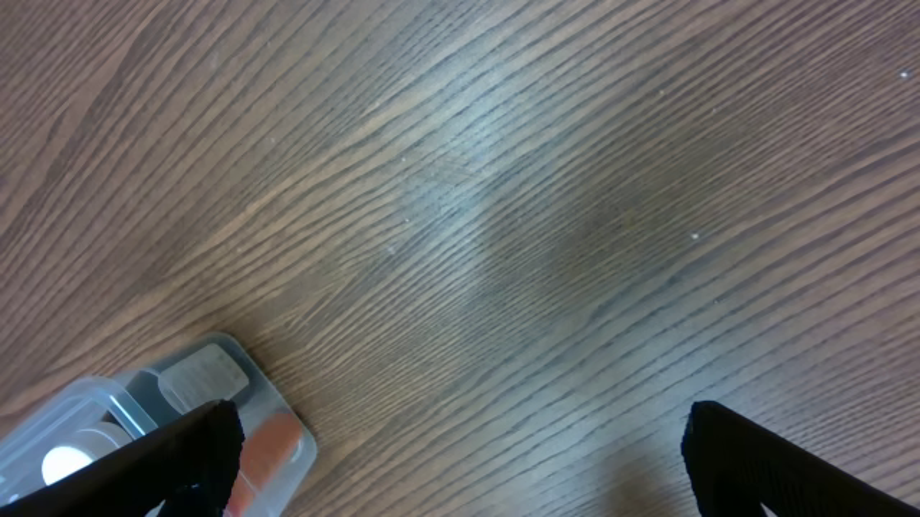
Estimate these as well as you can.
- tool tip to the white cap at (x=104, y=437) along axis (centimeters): 9.0
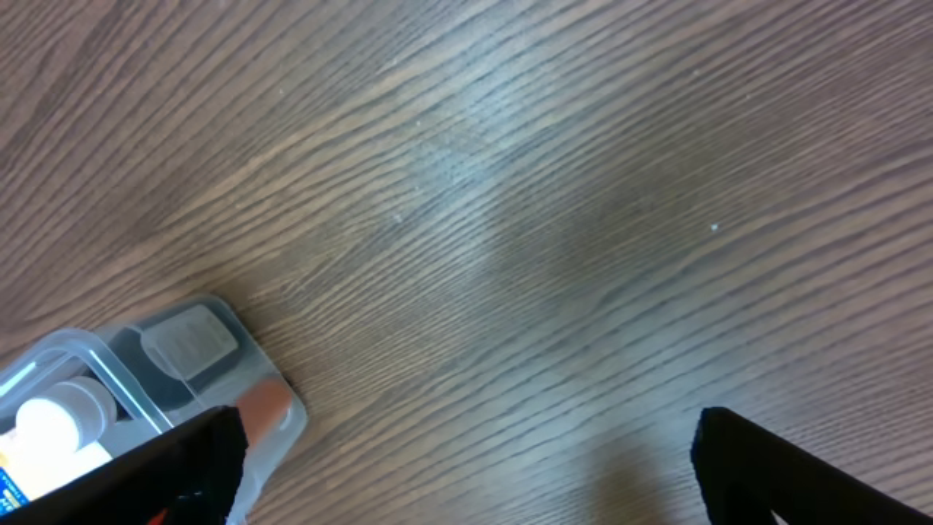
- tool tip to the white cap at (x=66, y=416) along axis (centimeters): 8.2
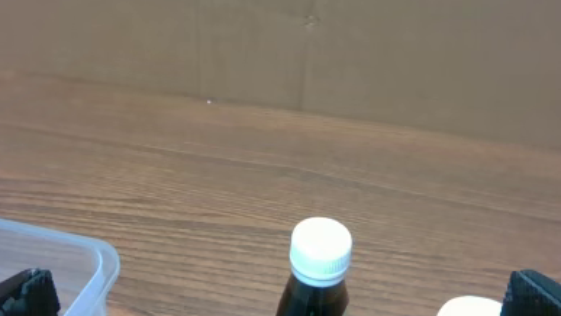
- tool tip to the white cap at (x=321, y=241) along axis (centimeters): 7.0
